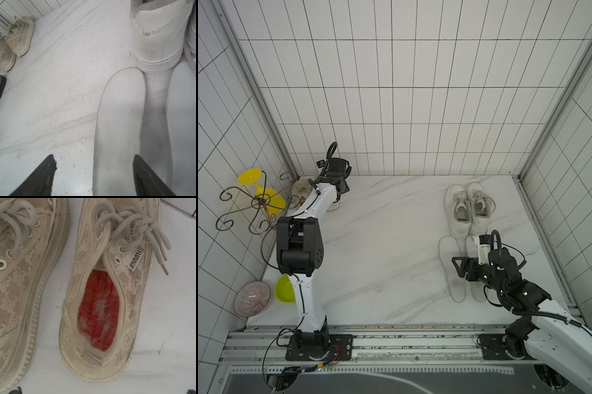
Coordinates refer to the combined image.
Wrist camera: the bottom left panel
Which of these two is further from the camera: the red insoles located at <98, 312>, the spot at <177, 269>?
spot at <177, 269>
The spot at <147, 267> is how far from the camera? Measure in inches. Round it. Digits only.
8
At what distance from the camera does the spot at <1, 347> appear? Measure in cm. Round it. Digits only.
18
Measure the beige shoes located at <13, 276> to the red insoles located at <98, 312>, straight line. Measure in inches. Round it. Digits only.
3
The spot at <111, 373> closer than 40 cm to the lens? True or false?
True.
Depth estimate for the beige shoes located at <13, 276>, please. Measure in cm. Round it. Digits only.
18
